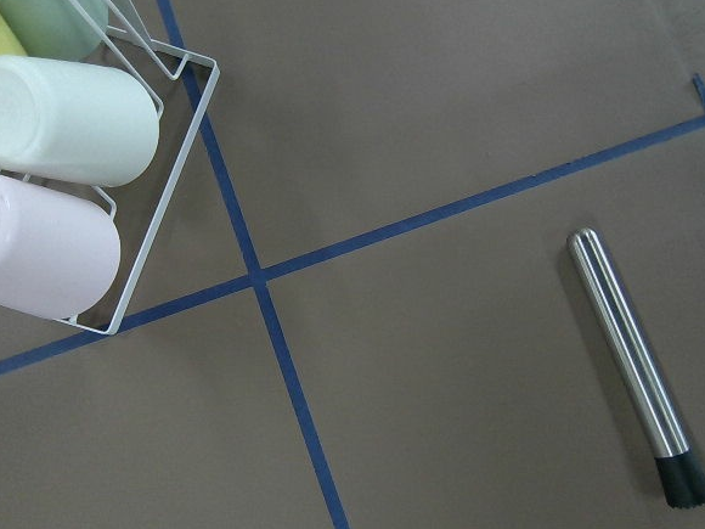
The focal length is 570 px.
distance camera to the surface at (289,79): 0.460 metres
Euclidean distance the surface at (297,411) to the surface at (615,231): 0.284 metres
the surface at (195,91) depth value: 0.455 metres
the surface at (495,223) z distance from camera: 0.443 metres
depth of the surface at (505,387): 0.420 metres
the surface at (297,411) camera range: 0.413 metres
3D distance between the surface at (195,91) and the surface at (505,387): 0.334 metres
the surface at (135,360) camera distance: 0.416 metres
